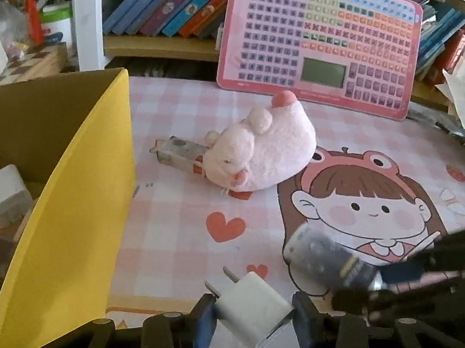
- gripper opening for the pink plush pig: 6.5 centimeters
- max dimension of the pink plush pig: 10.6 centimeters
